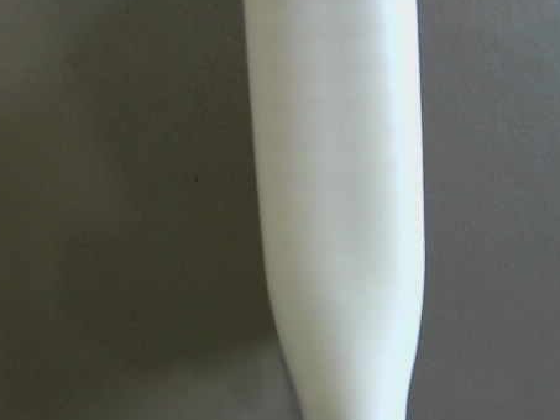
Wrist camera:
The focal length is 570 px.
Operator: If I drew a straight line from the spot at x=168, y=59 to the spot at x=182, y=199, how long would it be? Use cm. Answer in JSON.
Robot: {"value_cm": 4.6}
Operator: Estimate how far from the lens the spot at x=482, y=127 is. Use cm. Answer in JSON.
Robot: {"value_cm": 18.5}
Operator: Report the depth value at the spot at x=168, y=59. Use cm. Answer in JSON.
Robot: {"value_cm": 18.8}
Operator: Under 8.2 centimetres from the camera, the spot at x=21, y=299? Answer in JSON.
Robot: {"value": false}
